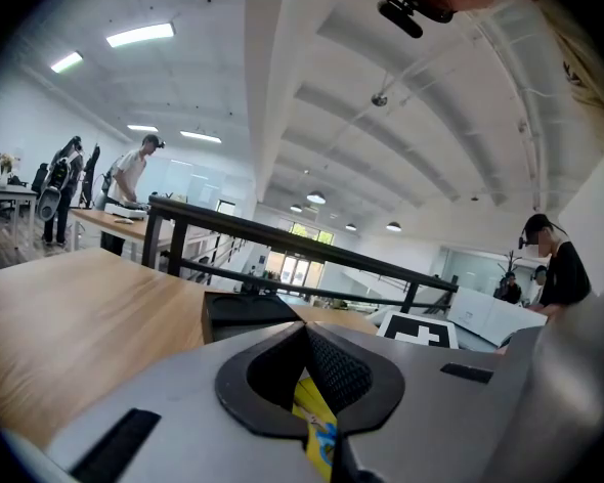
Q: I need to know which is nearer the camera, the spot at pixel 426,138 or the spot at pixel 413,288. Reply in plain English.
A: The closer one is the spot at pixel 413,288.
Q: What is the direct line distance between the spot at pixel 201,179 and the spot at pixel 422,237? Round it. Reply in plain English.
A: They're about 8.0 meters apart.
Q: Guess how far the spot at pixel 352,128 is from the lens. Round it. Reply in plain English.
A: I'd estimate 3.0 meters.
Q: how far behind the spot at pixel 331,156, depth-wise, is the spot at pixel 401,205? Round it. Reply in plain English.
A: Depth difference is 1.6 meters.
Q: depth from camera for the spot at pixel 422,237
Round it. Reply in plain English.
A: About 5.0 meters.
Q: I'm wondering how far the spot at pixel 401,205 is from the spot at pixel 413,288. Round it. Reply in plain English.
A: Straight line: 6.2 meters.
